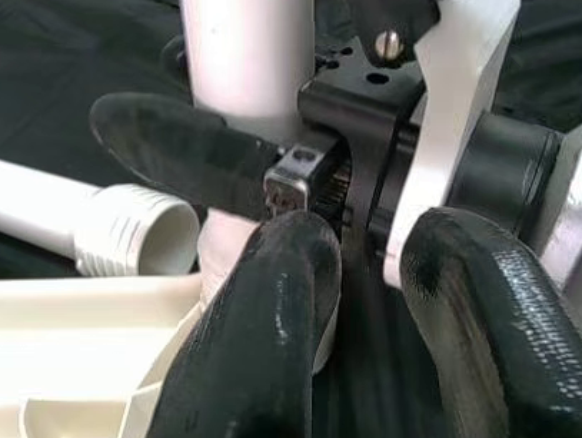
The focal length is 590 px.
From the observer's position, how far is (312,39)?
15.4 cm

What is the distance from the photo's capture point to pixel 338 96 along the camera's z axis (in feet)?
0.47

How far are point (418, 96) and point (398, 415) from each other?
0.15 meters

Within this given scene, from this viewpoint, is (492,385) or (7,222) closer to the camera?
(492,385)

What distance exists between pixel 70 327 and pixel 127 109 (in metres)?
0.10

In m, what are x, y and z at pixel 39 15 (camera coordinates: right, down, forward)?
(-0.205, -0.166, 0.476)

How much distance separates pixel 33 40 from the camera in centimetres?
46.0

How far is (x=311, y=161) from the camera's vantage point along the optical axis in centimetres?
14.2

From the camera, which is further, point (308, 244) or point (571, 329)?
point (308, 244)

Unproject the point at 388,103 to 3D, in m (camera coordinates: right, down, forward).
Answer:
(0.023, -0.028, 0.137)

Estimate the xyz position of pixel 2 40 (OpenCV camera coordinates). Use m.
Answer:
(-0.226, -0.140, 0.461)

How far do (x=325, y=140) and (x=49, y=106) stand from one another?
0.30 metres

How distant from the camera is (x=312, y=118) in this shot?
0.488 ft

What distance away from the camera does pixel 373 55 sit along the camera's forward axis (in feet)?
0.41

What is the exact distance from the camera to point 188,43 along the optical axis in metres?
0.16

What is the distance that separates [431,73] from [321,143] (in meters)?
0.03

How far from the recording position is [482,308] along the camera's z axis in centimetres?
6.6

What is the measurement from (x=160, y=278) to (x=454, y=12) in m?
0.15

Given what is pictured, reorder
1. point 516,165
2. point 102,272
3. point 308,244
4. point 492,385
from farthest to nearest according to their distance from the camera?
point 102,272
point 516,165
point 308,244
point 492,385

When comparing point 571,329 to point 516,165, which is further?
point 516,165

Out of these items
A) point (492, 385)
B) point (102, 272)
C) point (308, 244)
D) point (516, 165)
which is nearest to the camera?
point (492, 385)

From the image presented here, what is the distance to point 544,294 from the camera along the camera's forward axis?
6.6cm

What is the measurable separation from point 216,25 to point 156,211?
103mm
